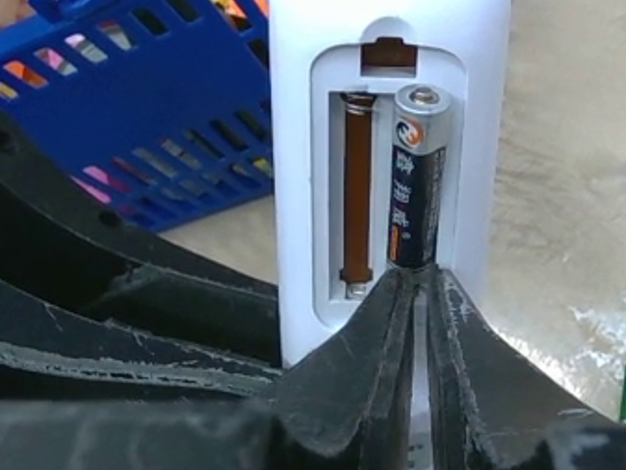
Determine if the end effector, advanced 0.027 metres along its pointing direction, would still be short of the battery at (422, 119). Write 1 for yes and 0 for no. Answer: 0
